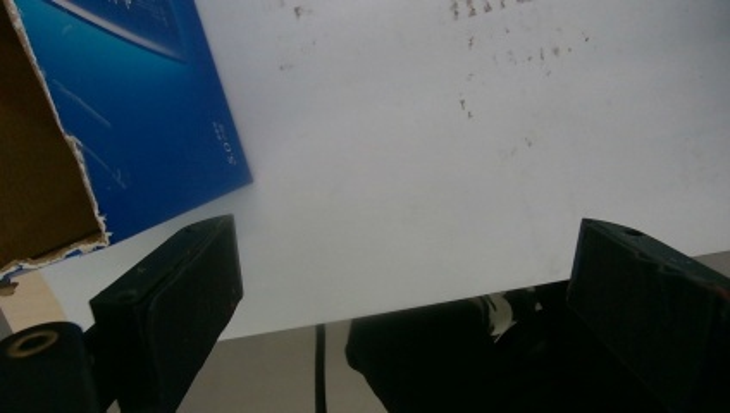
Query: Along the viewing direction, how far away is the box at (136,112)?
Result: 190 millimeters
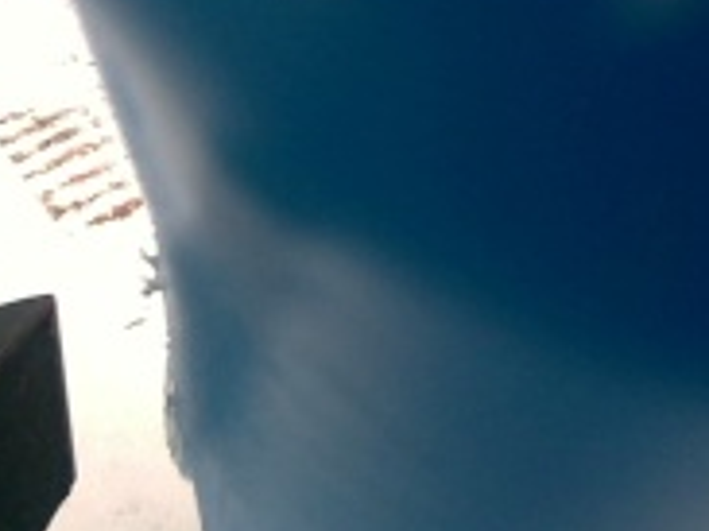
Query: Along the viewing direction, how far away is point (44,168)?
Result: 255 millimeters
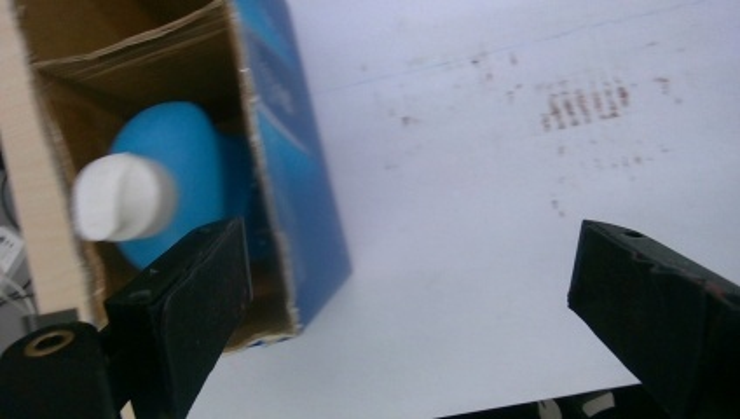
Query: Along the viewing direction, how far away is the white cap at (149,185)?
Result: 143 millimeters
